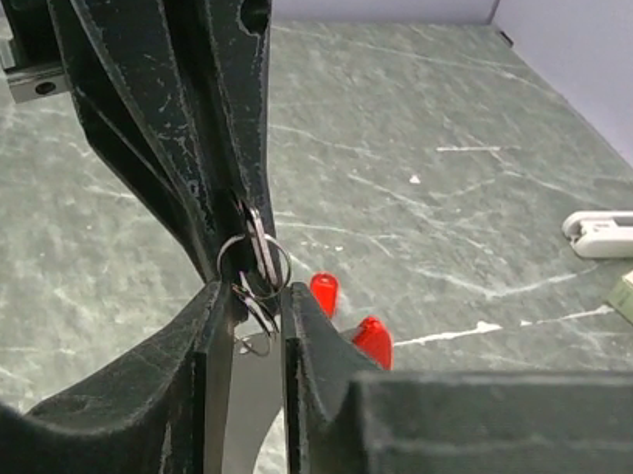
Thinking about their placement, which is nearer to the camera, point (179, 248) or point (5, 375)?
point (5, 375)

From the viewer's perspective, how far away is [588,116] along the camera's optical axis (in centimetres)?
78.7

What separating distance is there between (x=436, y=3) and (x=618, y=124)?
12.38 inches

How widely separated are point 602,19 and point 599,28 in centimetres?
1.1

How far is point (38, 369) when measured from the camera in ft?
1.31

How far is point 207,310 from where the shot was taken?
4.63 inches

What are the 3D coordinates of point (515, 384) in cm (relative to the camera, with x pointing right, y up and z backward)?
(1.1, -0.8, -3.6)

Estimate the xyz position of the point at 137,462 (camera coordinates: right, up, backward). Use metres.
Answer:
(-0.015, -0.019, -0.051)

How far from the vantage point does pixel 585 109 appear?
792 millimetres

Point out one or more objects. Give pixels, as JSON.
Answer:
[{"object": "keyring", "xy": [256, 262]}]

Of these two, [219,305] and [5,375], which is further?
[5,375]

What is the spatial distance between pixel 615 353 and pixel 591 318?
0.04m

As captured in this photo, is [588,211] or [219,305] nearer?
[219,305]

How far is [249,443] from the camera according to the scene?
395 millimetres

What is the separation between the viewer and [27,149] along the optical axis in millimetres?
541

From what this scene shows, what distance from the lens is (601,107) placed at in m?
0.77

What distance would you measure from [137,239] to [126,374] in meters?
0.42

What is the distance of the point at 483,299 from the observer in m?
0.52
